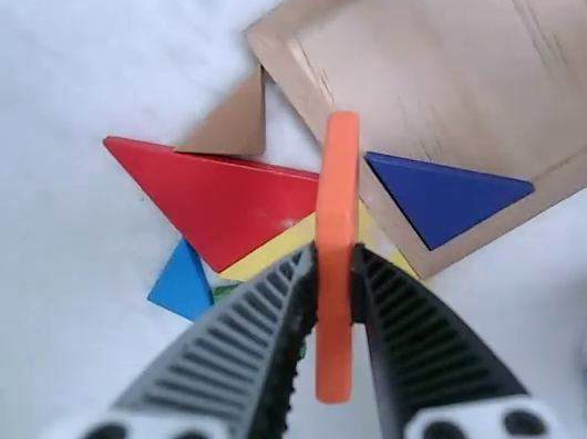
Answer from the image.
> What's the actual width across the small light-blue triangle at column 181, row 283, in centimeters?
2.4 cm.
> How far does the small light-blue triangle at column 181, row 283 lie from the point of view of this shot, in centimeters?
21.4 cm.
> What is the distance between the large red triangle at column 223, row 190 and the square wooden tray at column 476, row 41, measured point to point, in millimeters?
113 mm.
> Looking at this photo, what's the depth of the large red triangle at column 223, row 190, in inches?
7.8 in.
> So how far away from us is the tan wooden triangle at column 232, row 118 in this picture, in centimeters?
19.2 cm.
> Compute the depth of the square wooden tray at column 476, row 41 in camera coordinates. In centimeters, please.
18.6 cm.
